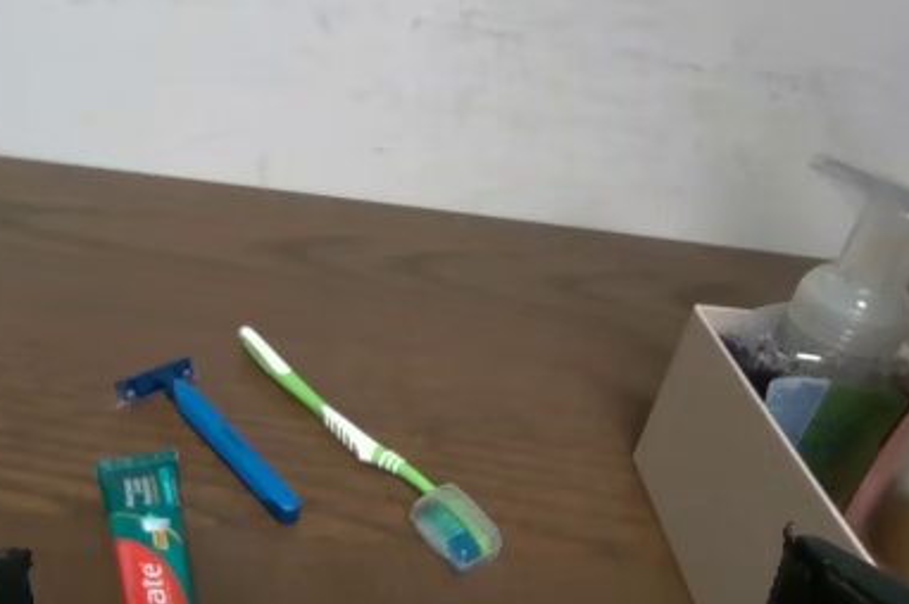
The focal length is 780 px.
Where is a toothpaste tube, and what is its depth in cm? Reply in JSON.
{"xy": [136, 479], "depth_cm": 31.9}
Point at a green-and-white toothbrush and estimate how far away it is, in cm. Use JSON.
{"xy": [455, 524], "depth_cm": 31.8}
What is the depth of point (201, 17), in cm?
54.9
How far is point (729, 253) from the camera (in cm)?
64.5
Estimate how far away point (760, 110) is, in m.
0.590
